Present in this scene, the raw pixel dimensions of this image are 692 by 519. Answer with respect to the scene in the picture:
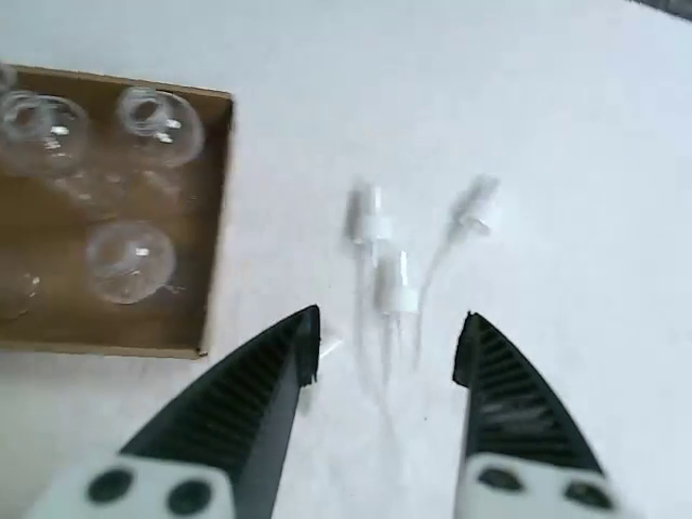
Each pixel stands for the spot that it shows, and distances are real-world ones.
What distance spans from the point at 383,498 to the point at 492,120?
297mm

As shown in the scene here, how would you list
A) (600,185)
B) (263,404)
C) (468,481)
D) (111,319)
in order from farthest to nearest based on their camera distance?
(600,185)
(111,319)
(263,404)
(468,481)

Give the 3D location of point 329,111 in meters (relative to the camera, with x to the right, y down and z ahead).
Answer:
(-0.020, -0.115, 0.378)

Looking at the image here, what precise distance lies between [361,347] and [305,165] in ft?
0.460

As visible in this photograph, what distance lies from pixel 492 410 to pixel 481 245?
29.0 centimetres

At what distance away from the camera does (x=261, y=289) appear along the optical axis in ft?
1.112

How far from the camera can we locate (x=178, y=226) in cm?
33.2

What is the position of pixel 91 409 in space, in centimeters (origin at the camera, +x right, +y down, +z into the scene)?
(-16.5, 9.4, 30.7)

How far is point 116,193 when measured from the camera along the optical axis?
1.085ft

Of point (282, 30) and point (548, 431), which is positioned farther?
point (282, 30)

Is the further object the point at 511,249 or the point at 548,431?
the point at 511,249

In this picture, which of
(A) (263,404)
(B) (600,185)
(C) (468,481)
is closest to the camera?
(C) (468,481)

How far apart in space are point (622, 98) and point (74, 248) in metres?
0.448

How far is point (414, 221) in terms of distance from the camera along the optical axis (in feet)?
1.209

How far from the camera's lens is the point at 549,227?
1.266 feet

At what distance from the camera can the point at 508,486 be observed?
0.074 meters

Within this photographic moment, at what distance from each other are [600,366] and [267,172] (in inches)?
11.33

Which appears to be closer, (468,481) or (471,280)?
(468,481)

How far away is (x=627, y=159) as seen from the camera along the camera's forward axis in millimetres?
411

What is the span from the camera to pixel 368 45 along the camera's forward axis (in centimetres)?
39.6

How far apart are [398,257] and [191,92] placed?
0.176 meters

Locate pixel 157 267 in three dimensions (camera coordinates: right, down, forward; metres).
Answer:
(-0.131, 0.005, 0.325)

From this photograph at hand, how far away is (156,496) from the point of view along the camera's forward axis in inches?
2.78
